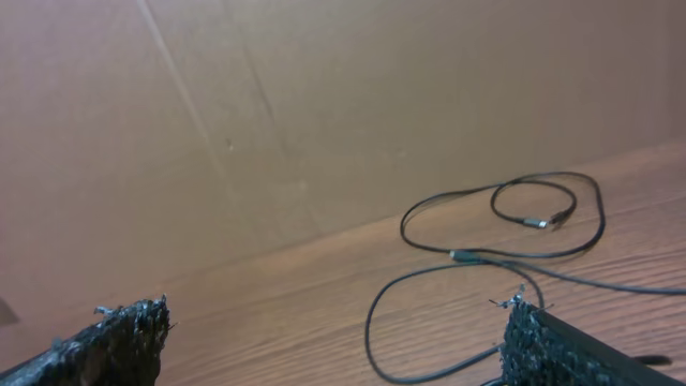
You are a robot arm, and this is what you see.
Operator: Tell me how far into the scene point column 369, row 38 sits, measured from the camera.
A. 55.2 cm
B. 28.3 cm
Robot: A. 55.2 cm
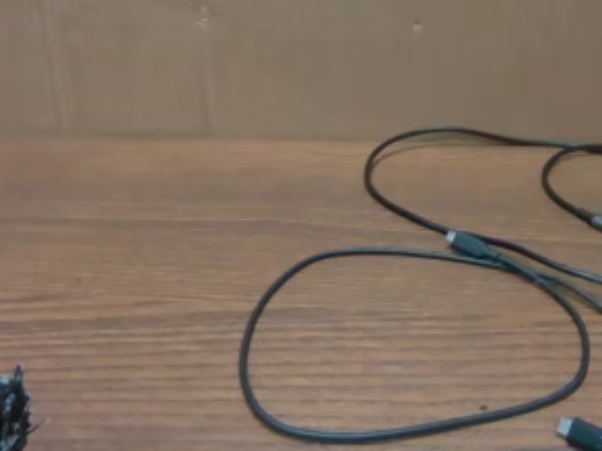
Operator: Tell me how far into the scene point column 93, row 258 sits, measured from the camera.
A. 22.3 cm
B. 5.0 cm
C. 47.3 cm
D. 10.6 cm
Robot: C. 47.3 cm
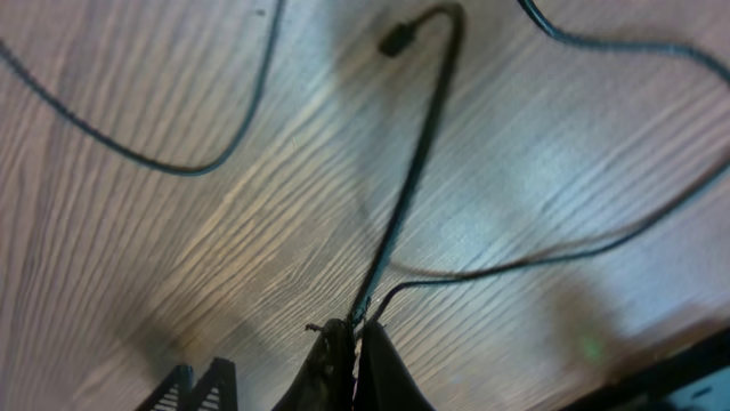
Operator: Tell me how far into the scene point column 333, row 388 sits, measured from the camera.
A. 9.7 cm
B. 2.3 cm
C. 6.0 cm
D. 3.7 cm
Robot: C. 6.0 cm
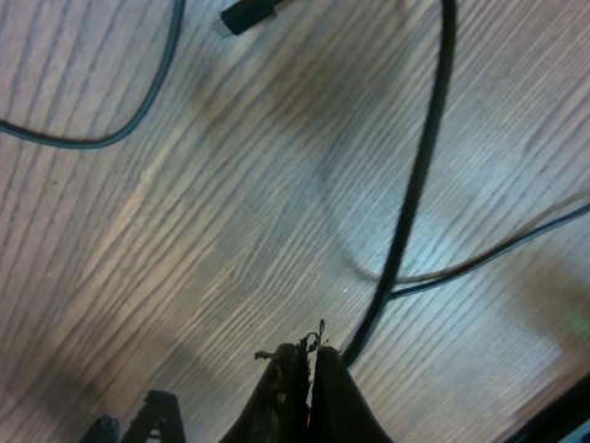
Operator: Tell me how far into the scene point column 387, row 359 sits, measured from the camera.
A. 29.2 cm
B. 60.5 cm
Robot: A. 29.2 cm
